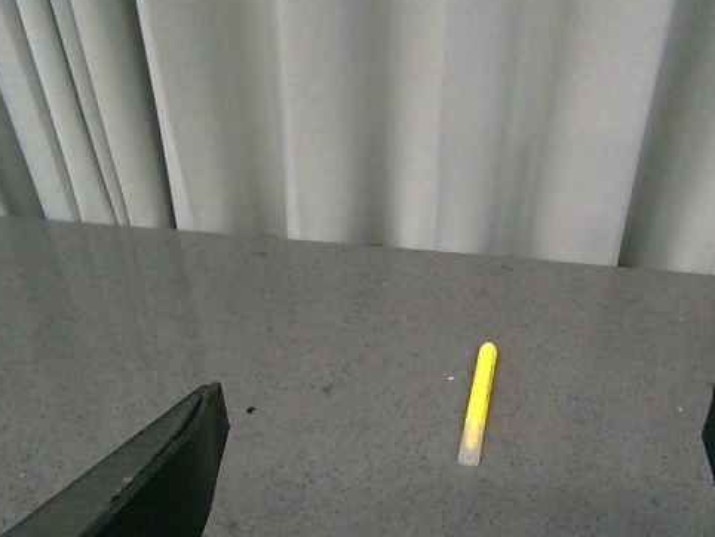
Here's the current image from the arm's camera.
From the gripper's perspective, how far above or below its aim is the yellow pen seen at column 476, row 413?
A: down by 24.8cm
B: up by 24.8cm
A
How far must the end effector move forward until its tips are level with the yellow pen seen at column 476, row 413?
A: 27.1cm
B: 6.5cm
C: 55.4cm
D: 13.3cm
A
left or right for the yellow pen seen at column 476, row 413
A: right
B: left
A
